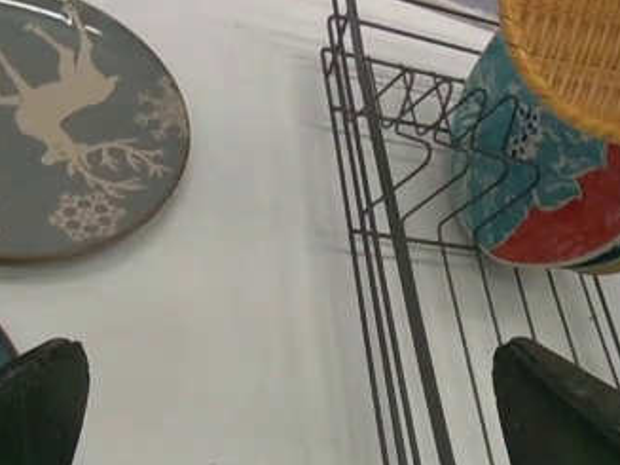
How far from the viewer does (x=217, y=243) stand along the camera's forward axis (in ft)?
1.542

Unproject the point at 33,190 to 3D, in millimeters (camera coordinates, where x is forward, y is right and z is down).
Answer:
(433, -160, -24)

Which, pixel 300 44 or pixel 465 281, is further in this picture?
pixel 300 44

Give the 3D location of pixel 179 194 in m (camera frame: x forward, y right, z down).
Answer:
(0.479, -0.084, -0.024)

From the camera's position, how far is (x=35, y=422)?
122mm

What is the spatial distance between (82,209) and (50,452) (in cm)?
32.5

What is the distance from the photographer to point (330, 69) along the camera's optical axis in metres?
0.601

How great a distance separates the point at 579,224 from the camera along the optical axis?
0.473 m

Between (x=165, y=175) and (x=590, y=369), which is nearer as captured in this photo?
(x=165, y=175)

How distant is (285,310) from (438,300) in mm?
116

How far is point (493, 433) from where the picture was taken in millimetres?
469

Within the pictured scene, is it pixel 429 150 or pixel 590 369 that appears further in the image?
pixel 429 150

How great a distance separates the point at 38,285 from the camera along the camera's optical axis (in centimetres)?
41.0

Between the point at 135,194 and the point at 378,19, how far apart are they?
0.317 m

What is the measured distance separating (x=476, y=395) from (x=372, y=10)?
1.190 ft

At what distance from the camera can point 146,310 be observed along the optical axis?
0.426 m

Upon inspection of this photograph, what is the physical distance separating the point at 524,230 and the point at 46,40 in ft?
1.124

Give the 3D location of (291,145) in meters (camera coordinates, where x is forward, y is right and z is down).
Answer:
(0.541, -0.013, -0.063)

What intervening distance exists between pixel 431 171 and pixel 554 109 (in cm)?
20.8

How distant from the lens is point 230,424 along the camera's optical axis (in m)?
0.408

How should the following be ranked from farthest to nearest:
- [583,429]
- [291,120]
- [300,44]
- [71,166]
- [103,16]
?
1. [300,44]
2. [291,120]
3. [103,16]
4. [71,166]
5. [583,429]

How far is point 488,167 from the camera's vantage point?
0.542 m

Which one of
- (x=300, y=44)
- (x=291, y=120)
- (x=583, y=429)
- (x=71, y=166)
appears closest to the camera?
(x=583, y=429)
